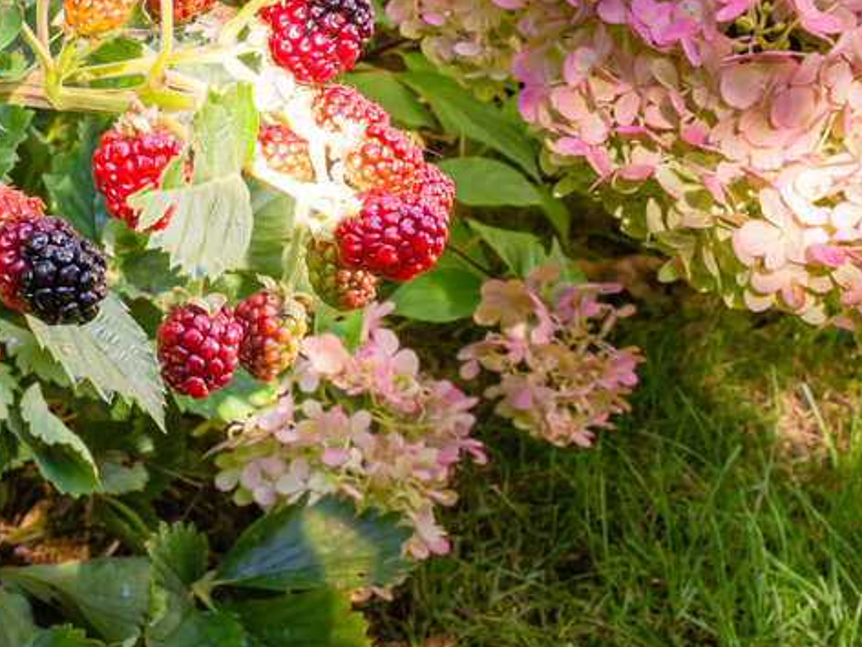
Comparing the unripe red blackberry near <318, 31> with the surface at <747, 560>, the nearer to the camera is the unripe red blackberry near <318, 31>.
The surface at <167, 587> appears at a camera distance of 72.1 cm.
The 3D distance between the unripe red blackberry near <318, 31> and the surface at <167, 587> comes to 32.8 cm.
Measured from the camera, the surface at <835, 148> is 73.4 cm away.
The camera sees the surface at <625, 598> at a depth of 84.1 cm.
